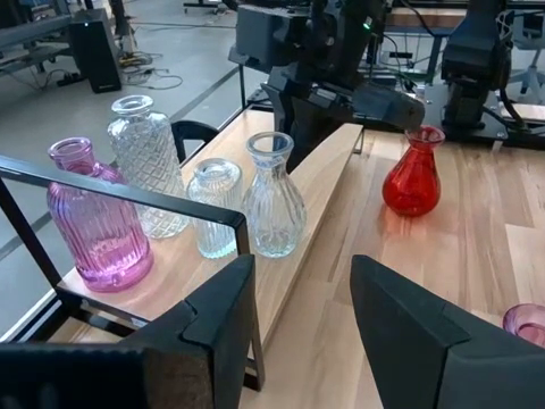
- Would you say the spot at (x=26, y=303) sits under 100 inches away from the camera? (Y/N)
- Y
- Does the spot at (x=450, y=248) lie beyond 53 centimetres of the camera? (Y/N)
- N
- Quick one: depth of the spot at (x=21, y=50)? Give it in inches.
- approx. 133.0 inches
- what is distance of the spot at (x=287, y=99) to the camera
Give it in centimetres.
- approx. 30.7 centimetres
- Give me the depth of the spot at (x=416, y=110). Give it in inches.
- approx. 10.1 inches
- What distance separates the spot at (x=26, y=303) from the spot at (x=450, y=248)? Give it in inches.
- approx. 62.3 inches
